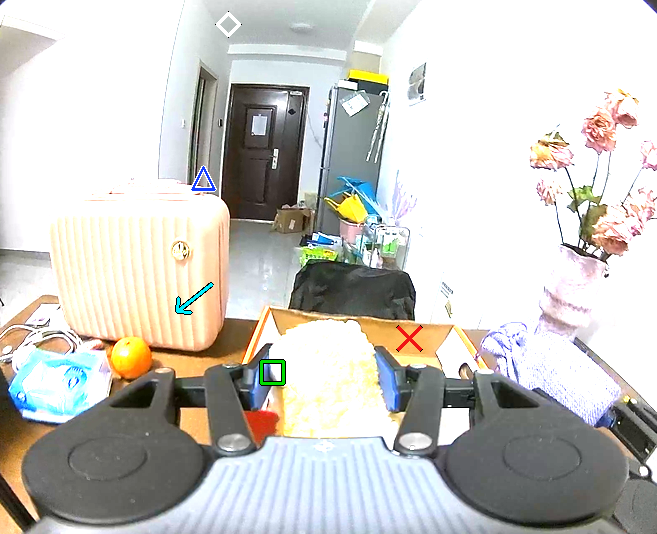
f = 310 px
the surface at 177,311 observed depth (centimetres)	41.9
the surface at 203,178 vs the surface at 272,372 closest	surface at 272,372
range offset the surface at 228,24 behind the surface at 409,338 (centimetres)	229.0
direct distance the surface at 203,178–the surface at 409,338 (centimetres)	375.9
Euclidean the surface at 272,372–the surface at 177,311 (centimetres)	36.0
